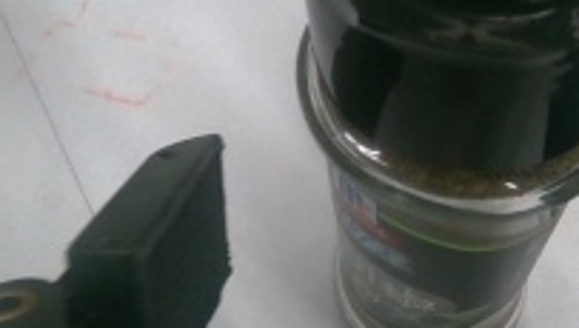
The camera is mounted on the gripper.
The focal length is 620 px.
The camera is separated from the spice jar located at x=469, y=215 by 68 millimetres.
The distance from the camera to the surface at x=201, y=223 is 82 millimetres.
The image puts the surface at x=209, y=72 at a depth of 180 millimetres.
The camera is separated from the surface at x=75, y=169 by 169 millimetres.
Along the camera's viewing axis, the surface at x=497, y=315 is 110 millimetres out.
From the camera's viewpoint, the farther of the surface at x=29, y=169 and the surface at x=446, y=115 is the surface at x=29, y=169.
The distance between the lens and the surface at x=472, y=206 is 66 millimetres.
